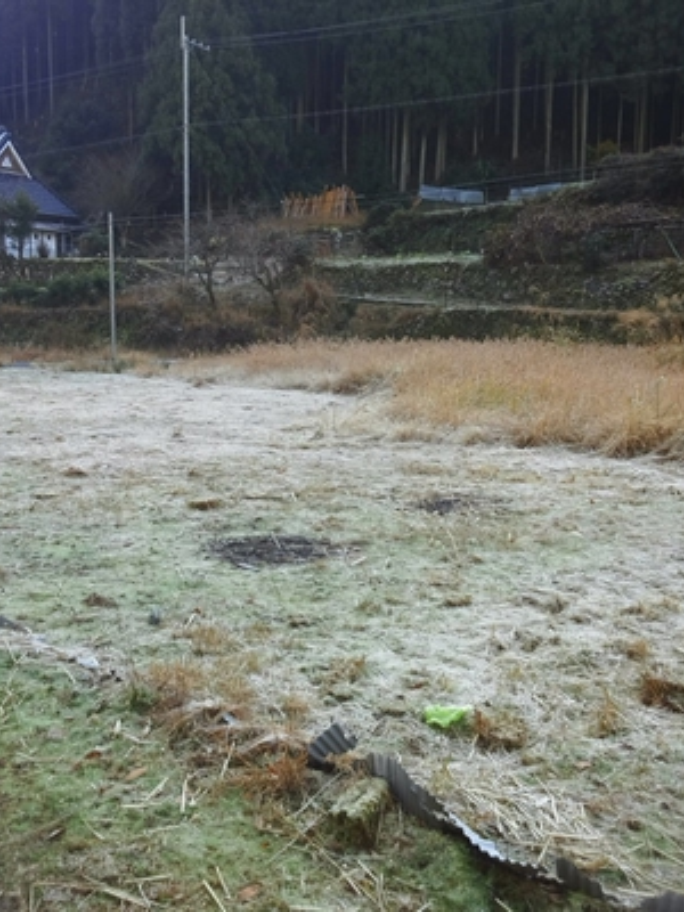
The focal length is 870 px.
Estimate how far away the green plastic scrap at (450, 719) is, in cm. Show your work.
Endpoints: (422, 713), (471, 714)
Real span ≈ 12.0 cm
Apparent span = √((471 − 422)² + (714 − 713)²) = 49 px
Distance from the camera = focal length × real span / apparent span = 870 × 12.0 / 49 = 213.1 cm
